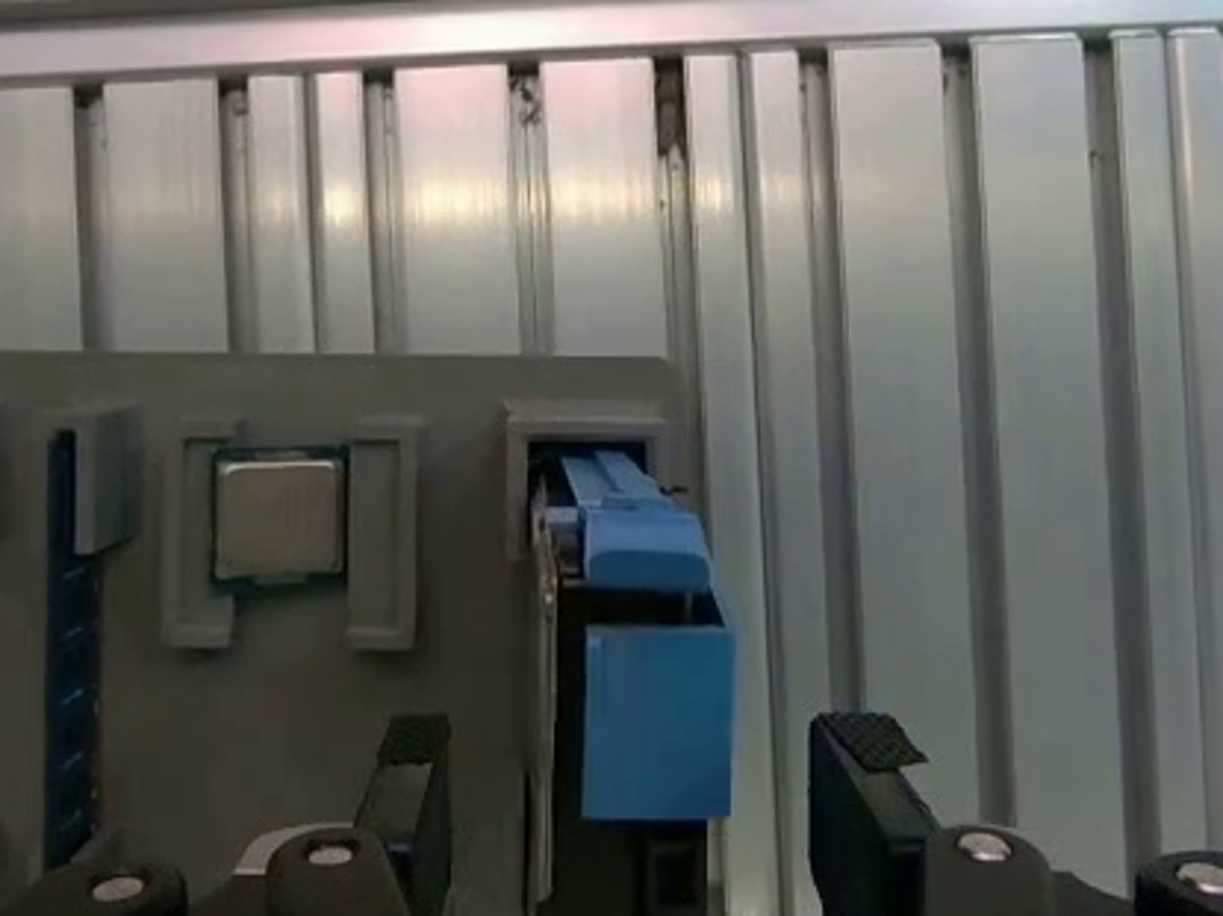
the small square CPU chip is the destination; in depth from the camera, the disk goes farther
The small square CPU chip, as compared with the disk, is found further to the left in the image.
